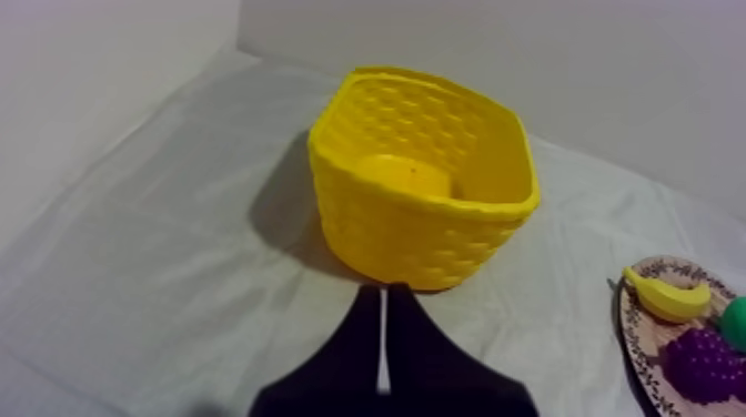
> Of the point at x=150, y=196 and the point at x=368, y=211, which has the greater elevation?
The point at x=368, y=211
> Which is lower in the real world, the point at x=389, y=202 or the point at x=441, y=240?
The point at x=441, y=240
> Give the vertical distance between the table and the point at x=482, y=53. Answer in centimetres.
Roughly 10.6 centimetres
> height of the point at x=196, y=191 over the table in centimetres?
Roughly 0.0 centimetres
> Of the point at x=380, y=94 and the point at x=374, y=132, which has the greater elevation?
The point at x=380, y=94
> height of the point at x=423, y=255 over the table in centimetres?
Roughly 5.5 centimetres
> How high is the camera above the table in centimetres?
Roughly 28.2 centimetres
